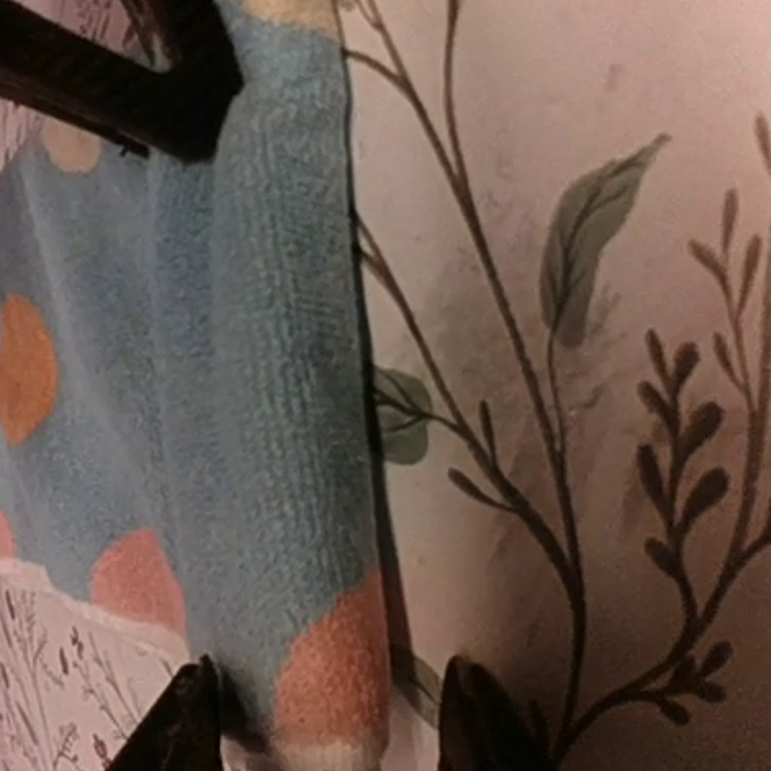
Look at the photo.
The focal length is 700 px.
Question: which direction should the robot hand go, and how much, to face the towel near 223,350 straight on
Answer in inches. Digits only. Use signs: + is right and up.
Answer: [-0.6, 1.7]

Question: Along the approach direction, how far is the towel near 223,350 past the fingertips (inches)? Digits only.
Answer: 0.9

